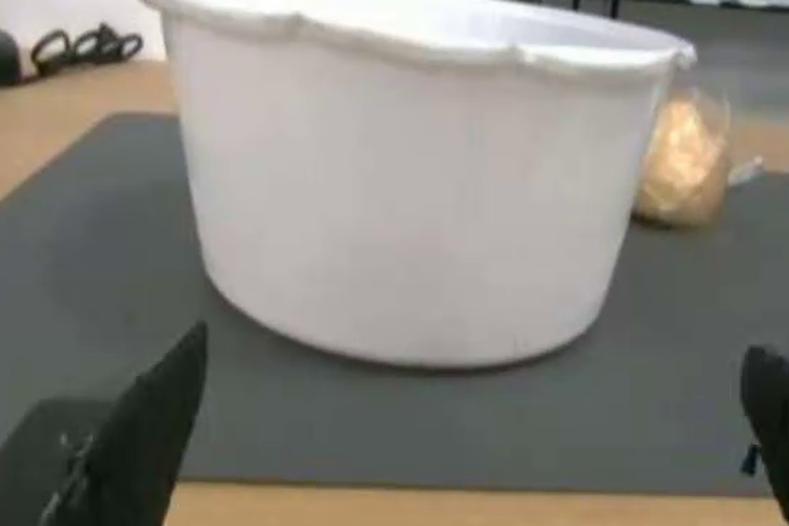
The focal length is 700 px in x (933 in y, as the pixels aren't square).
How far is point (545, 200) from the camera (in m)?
0.264
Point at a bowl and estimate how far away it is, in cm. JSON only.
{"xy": [403, 166], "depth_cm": 24.0}
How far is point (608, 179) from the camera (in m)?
0.277
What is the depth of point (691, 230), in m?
0.464
